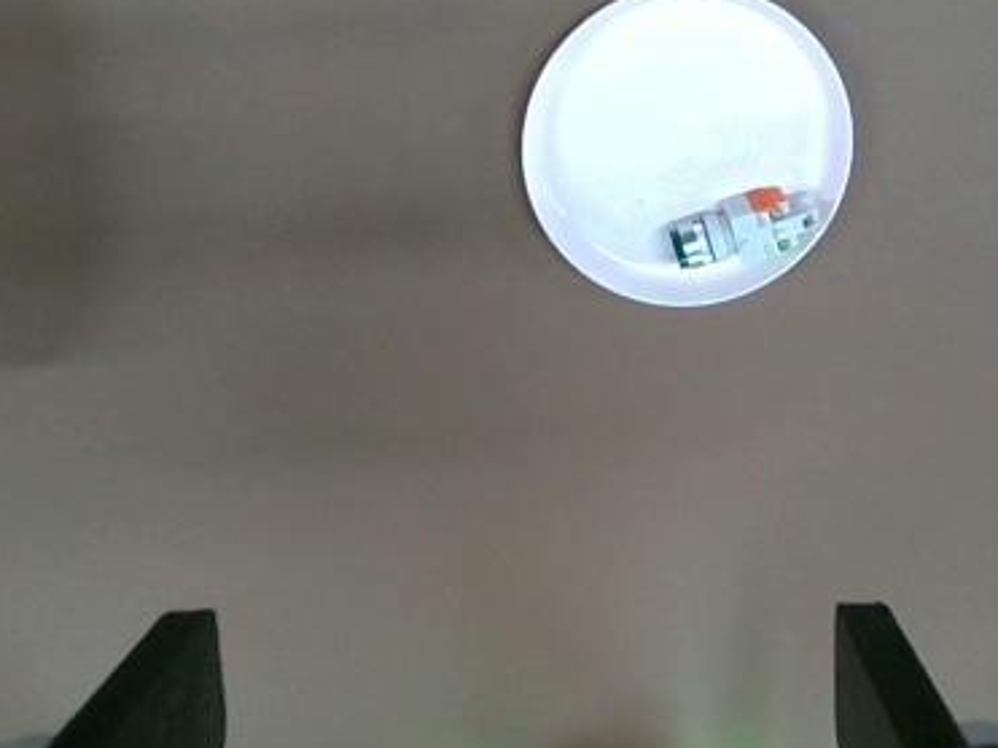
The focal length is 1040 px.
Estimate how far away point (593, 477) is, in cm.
66.7
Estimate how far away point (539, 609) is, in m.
0.700
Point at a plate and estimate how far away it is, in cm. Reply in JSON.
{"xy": [689, 95], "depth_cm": 58.5}
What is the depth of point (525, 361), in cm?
63.9
